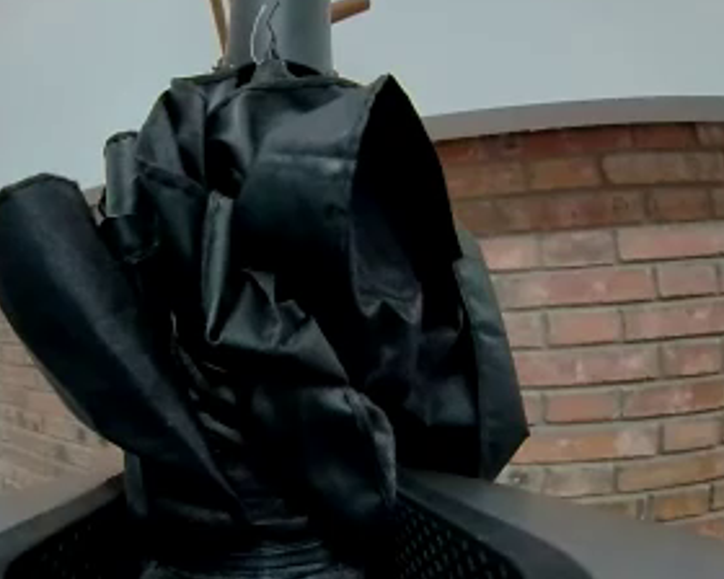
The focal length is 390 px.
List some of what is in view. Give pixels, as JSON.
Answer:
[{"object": "fabric", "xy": [257, 306]}]

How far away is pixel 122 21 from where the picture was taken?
1.826ft

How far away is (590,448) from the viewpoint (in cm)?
55.8

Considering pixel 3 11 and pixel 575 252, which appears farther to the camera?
pixel 3 11

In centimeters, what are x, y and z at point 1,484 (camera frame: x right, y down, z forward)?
(-100.5, 59.5, 77.2)

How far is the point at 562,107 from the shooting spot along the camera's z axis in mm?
460

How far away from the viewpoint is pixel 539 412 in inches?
22.55

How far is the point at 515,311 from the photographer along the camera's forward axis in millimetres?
583

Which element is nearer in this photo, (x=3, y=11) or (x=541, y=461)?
(x=541, y=461)

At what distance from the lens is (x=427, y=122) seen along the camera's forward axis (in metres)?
0.490

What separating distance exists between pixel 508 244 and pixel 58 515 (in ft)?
1.992

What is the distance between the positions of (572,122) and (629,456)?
0.497 meters

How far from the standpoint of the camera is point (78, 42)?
0.576 meters

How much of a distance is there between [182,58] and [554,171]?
0.618m

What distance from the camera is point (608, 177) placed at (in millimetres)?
561

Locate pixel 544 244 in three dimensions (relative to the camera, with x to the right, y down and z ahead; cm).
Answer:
(27.4, -6.5, 57.7)

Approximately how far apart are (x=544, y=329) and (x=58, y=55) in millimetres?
1053

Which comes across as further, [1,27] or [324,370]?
[1,27]
